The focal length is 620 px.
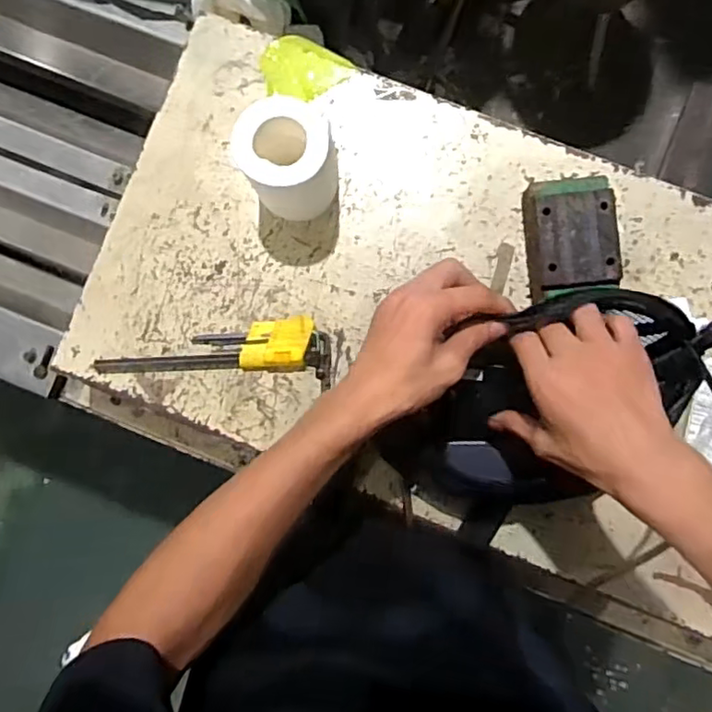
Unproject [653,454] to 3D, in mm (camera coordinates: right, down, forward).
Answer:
(180, 60, 375)

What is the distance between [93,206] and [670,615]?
721 mm

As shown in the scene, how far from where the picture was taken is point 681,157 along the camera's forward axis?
146.9cm

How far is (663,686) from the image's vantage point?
1.394 m

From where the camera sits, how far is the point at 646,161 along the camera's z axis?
4.798 feet

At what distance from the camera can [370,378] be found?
0.401 metres

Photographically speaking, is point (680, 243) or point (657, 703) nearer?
point (680, 243)

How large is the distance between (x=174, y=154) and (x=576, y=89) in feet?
3.680

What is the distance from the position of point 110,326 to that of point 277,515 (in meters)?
0.311

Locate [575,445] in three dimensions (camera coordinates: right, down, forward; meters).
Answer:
(0.141, 0.057, 0.399)

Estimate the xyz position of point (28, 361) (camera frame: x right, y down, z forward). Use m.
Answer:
(-0.353, 0.005, 0.666)

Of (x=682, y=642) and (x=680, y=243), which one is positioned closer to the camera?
(x=680, y=243)

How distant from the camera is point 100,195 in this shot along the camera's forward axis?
2.282 feet

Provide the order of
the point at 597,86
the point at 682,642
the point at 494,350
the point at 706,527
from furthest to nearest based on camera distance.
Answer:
the point at 597,86, the point at 682,642, the point at 494,350, the point at 706,527

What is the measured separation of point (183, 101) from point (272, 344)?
0.864 ft

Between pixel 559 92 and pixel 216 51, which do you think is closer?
pixel 216 51

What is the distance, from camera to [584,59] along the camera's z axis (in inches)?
53.89

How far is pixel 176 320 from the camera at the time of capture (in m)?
0.599

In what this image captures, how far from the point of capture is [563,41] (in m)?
1.379

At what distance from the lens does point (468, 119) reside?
593 mm

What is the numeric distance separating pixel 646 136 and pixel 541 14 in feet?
1.215

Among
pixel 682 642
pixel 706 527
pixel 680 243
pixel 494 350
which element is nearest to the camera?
pixel 706 527

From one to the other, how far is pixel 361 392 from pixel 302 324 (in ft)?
0.634
